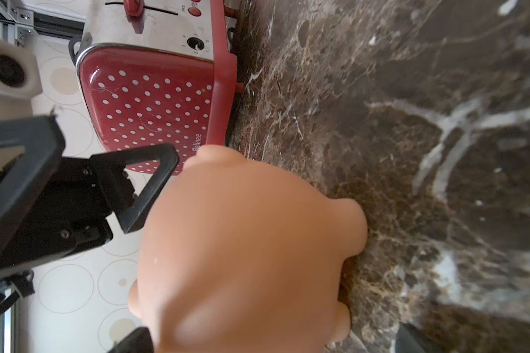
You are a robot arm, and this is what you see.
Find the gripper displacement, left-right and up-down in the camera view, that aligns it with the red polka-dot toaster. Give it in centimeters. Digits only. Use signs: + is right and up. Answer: -13.7, +8.9
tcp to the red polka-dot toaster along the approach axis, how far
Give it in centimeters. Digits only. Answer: 25.1
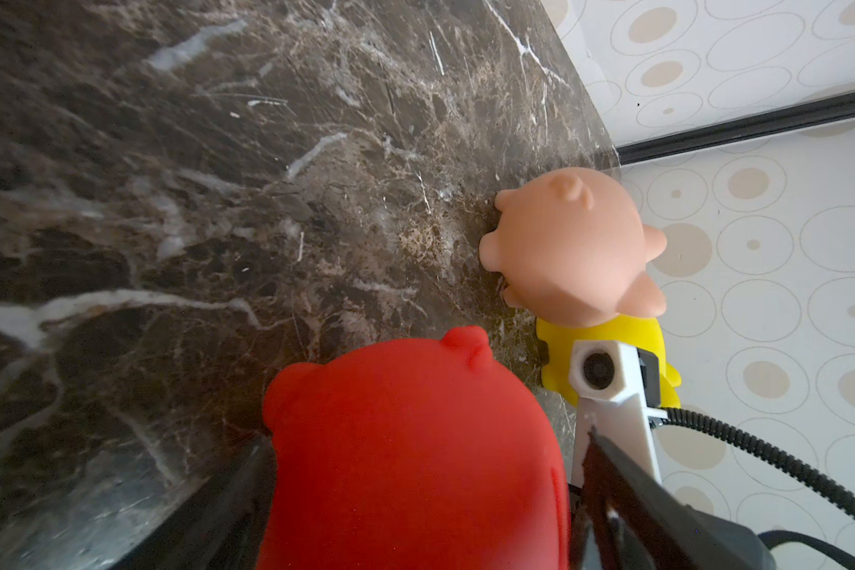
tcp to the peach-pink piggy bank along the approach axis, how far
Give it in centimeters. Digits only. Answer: 14.1
